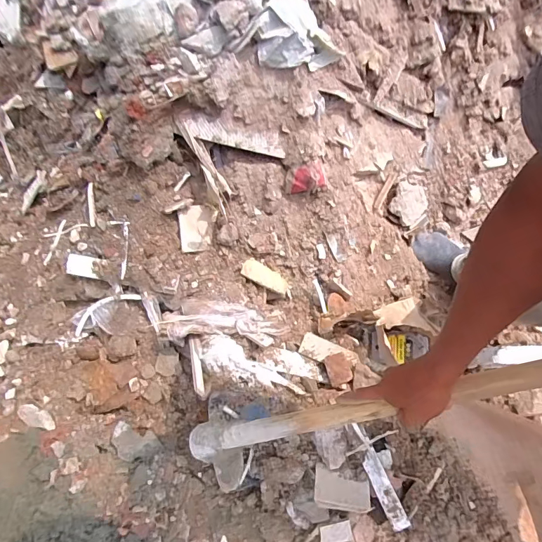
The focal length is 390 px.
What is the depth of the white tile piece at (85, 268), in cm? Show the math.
Opposite edges: (65, 266), (103, 273)
True size: about 8.5 cm
Size in the image = sqrt((103 - 65)^2 + (273 - 266)^2) = 39 px
Depth = focal length * true size / size in the image = 390 * 8.5 / 39 = 85.0 cm
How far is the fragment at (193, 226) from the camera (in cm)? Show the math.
Opposite edges: (195, 205), (195, 253)
True size: about 11.1 cm
Size in the image = 253 - 205 = 48 px
Depth = focal length * true size / size in the image = 390 * 11.1 / 48 = 90.2 cm
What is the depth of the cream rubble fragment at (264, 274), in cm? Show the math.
Opposite edges: (242, 263), (289, 291)
True size: about 13.0 cm
Size in the image = sqrt((289 - 242)^2 + (291 - 263)^2) = 55 px
Depth = focal length * true size / size in the image = 390 * 13.0 / 55 = 92.2 cm
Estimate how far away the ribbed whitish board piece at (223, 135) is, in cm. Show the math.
Opposite edges: (175, 117), (281, 142)
True size: about 24.4 cm
Size in the image = sqrt((281 - 175)^2 + (142 - 117)^2) = 109 px
Depth = focal length * true size / size in the image = 390 * 24.4 / 109 = 87.3 cm
